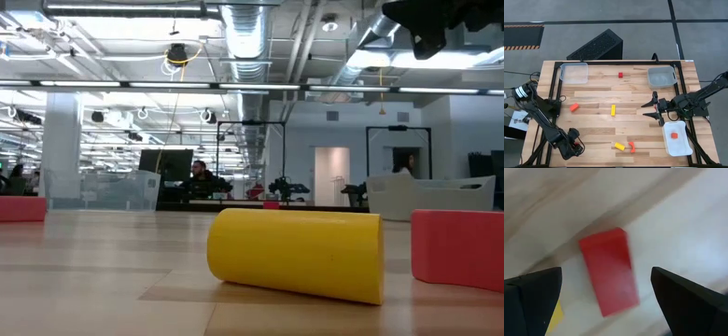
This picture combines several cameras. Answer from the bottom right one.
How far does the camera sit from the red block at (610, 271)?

Around 4.6 in.

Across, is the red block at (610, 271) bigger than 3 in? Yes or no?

No.

